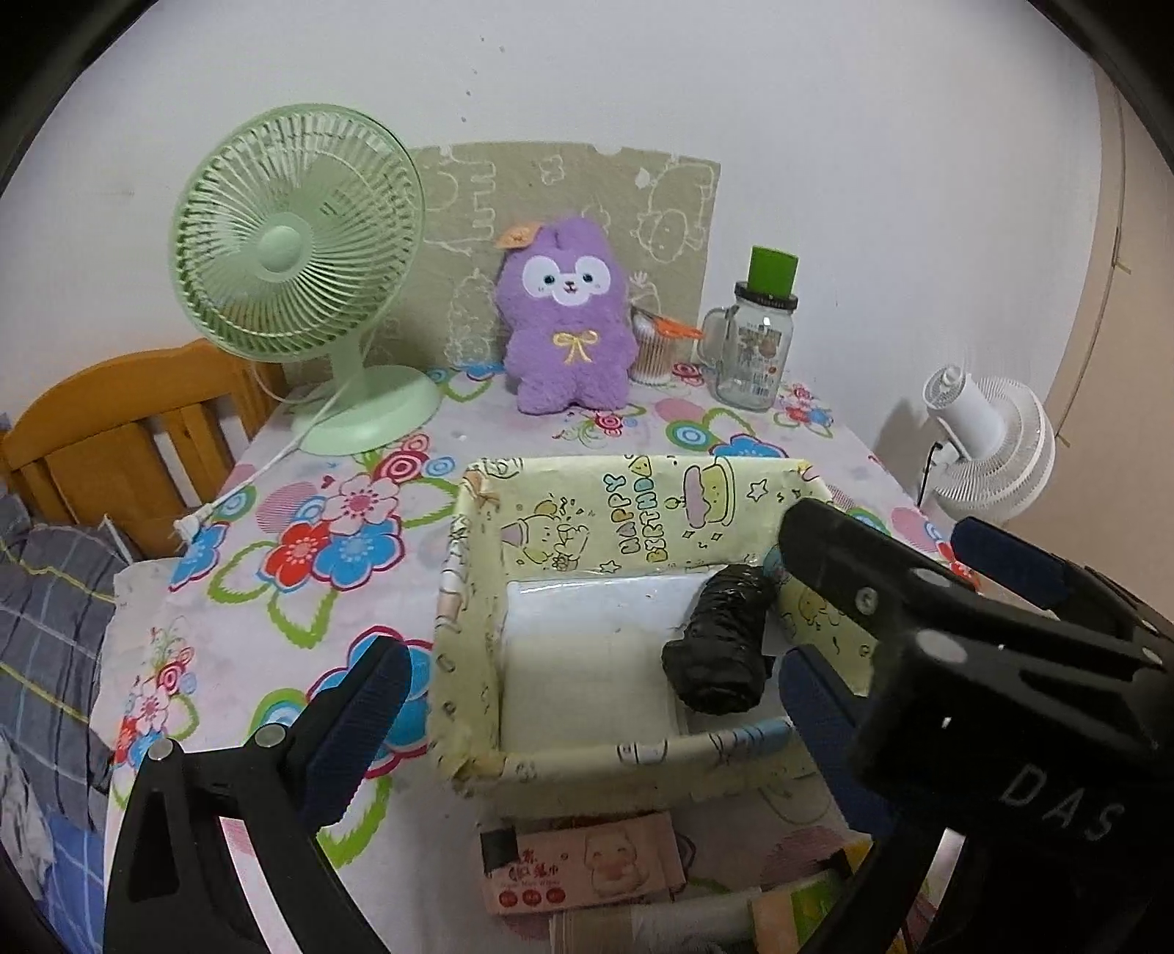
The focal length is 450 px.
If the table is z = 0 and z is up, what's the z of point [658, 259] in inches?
5.5 inches
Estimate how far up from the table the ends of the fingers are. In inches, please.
4.7 inches
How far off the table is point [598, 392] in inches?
0.9 inches
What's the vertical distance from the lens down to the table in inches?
9.1 inches
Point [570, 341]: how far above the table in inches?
2.9 inches
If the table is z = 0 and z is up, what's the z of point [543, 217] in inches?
7.4 inches
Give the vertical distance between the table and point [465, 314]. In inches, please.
2.7 inches
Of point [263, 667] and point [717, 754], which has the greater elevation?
point [717, 754]
